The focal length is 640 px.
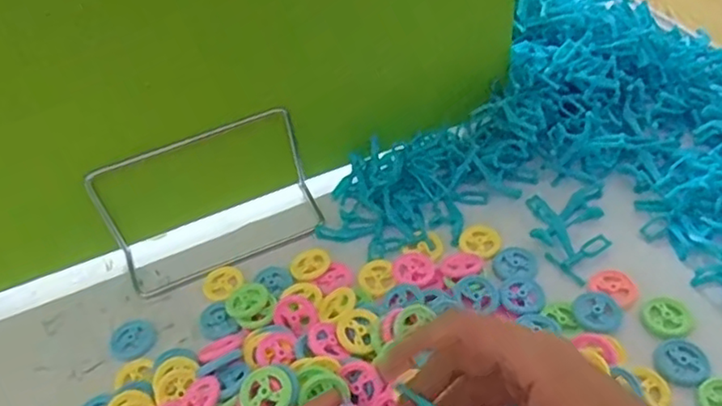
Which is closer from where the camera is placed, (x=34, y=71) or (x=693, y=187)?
(x=693, y=187)

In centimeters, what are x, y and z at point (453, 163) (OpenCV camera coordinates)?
(7.4, -3.1, 51.1)

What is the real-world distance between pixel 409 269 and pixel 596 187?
16.1 centimetres

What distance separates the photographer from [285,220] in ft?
1.664

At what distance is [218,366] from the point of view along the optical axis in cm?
39.2

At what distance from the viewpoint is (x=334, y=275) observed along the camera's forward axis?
0.453 metres

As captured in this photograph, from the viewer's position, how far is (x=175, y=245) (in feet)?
1.632

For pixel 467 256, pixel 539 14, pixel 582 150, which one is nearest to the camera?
pixel 467 256

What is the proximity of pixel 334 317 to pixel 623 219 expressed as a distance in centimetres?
22.3

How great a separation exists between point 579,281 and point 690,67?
23.7 centimetres

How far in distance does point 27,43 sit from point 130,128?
0.099m

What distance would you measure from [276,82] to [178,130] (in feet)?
0.310

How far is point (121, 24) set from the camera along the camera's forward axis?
52.2 cm

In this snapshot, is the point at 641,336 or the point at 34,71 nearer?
the point at 641,336

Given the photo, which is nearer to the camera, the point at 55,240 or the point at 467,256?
the point at 467,256

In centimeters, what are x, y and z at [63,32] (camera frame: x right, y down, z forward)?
(-23.6, -13.5, 50.6)

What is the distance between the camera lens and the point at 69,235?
523mm

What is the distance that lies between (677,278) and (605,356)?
0.313 feet

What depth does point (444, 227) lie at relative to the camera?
47.5 centimetres

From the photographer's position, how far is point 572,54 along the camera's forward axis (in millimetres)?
508

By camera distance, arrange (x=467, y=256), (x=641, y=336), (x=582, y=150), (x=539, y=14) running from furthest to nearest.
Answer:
(x=539, y=14), (x=582, y=150), (x=467, y=256), (x=641, y=336)

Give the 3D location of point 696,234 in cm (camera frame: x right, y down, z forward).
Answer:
(23.0, 2.2, 43.6)

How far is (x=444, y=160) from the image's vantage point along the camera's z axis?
1.645ft
